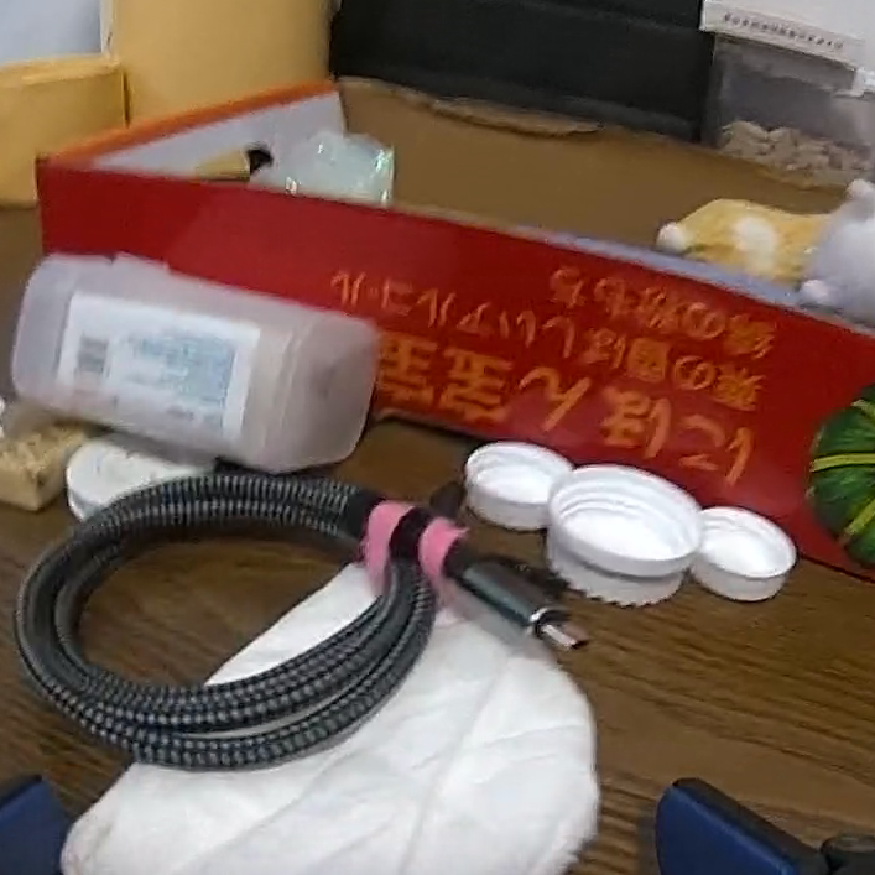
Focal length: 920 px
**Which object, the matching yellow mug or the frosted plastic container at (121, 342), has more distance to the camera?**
The matching yellow mug

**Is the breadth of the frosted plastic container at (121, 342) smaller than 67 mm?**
Yep

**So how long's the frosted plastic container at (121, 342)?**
96 mm

